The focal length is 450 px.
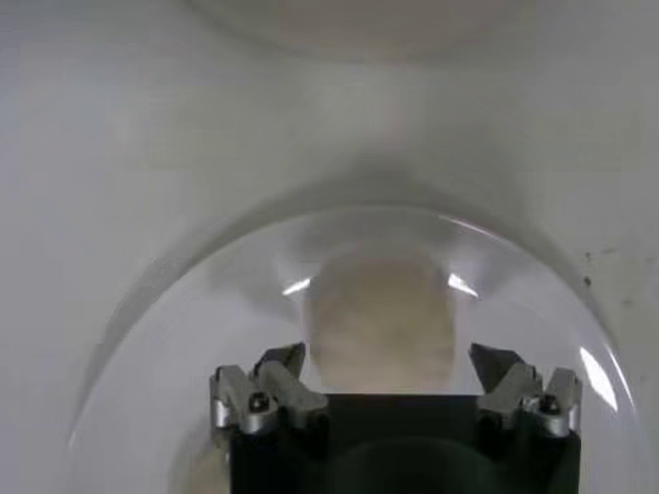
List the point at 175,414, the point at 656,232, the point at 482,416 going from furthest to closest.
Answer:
1. the point at 656,232
2. the point at 175,414
3. the point at 482,416

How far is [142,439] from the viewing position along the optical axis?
0.239 m

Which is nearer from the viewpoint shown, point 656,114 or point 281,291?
point 281,291

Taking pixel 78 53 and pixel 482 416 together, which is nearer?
pixel 482 416

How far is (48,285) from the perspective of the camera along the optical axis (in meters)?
0.255

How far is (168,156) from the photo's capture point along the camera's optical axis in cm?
26.6

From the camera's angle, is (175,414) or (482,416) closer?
(482,416)

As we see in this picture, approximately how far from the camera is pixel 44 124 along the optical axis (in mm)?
264

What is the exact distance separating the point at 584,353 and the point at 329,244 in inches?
6.70

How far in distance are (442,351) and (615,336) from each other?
0.119 meters

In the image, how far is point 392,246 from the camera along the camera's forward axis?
0.254 meters

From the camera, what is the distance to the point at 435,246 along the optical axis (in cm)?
25.5

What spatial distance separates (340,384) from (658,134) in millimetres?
273

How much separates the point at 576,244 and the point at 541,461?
0.607 feet

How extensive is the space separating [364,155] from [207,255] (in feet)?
0.364

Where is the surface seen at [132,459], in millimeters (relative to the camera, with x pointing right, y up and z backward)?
(-102, -110, -237)

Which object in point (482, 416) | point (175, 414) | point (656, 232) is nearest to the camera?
point (482, 416)

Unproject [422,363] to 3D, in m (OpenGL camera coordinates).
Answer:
(0.054, -0.068, -0.256)

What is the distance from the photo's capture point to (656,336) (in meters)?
0.272

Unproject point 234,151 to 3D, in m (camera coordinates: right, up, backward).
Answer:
(-0.056, 0.056, -0.269)

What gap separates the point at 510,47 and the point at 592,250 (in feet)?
0.482

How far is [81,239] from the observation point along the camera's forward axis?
258 millimetres

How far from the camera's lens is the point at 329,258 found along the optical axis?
253 millimetres
